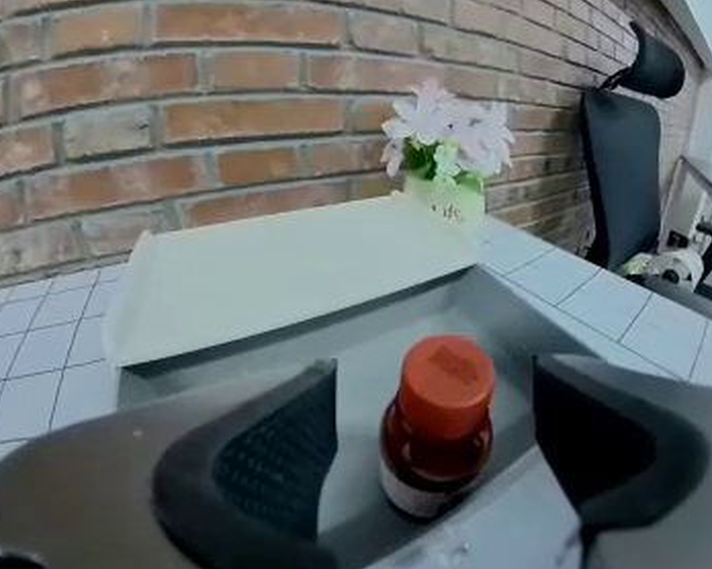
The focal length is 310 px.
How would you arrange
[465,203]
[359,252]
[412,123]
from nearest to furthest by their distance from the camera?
1. [359,252]
2. [412,123]
3. [465,203]

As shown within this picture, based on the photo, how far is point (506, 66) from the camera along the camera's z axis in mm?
442

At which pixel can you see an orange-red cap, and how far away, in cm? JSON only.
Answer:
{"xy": [438, 426], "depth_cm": 9.1}

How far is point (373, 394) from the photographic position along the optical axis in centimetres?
21.1

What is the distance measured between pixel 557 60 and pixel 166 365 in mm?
832

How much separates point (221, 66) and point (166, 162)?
13.2 cm

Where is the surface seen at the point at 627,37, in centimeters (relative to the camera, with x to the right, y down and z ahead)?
(83.0, -75.1, 52.4)

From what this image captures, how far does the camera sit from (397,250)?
23.0cm

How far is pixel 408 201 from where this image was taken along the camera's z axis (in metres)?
0.301

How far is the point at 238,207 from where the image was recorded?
0.408 meters

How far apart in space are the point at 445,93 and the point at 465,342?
0.410 m

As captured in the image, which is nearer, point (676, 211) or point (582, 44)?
point (582, 44)

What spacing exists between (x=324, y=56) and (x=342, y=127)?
0.102 meters

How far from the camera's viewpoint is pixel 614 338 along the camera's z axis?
218mm

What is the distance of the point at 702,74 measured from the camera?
3.110 ft

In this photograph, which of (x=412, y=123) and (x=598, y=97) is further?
(x=598, y=97)

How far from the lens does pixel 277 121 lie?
36.8 centimetres

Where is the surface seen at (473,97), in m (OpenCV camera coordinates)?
(0.200, -0.330, 0.452)
